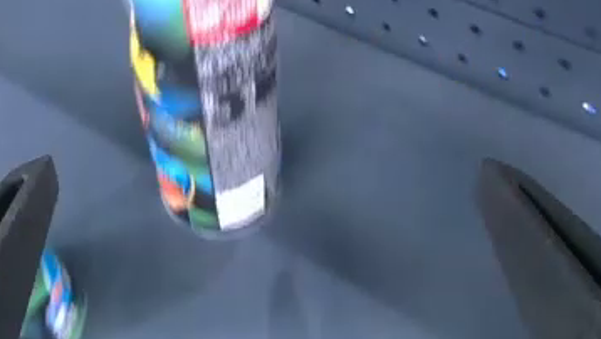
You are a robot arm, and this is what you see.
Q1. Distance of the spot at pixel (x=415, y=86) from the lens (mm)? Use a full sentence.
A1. Seen from the camera, the spot at pixel (x=415, y=86) lies at a depth of 354 millimeters.

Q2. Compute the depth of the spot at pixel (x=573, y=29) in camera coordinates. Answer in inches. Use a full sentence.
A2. From the lens, the spot at pixel (x=573, y=29) is about 11.9 inches away.

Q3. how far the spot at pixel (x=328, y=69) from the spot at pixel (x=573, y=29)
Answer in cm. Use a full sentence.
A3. From the spot at pixel (x=328, y=69) to the spot at pixel (x=573, y=29) it is 13.0 centimeters.

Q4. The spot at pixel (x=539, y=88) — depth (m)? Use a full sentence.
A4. The camera sees the spot at pixel (x=539, y=88) at a depth of 0.337 meters.

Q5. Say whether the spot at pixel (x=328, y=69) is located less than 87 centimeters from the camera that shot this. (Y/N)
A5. Y

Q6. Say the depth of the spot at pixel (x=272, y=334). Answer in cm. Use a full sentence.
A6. The range from the camera to the spot at pixel (x=272, y=334) is 26.1 centimeters.

